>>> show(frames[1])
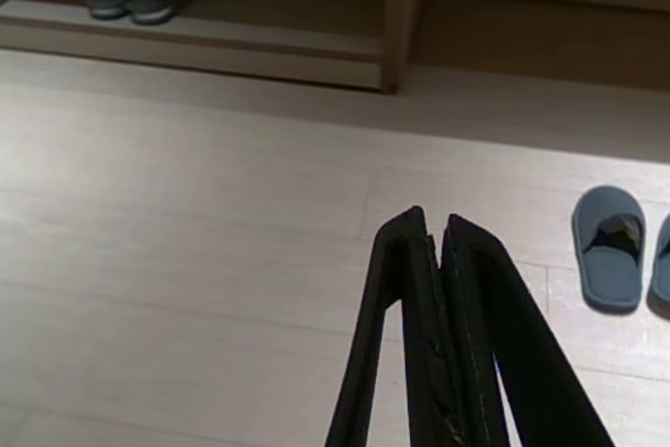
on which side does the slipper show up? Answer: Right.
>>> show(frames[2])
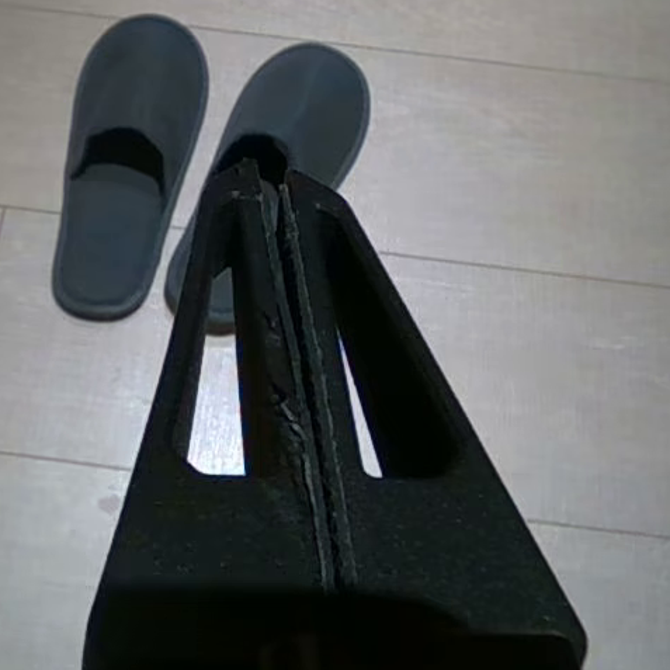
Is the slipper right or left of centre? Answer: Left.
